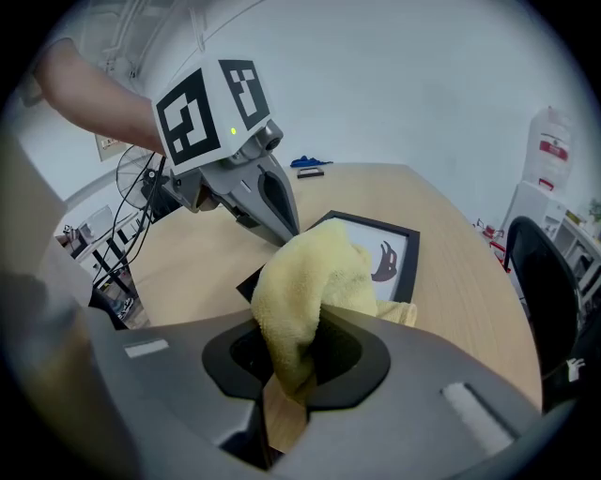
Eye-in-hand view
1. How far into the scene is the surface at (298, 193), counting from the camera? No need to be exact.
41 cm
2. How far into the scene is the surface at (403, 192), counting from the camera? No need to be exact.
32 cm
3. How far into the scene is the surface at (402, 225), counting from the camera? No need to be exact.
21 cm
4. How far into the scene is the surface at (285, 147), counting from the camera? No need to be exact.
88 cm
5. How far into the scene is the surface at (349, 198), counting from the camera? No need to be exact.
33 cm
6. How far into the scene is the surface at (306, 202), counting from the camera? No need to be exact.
34 cm
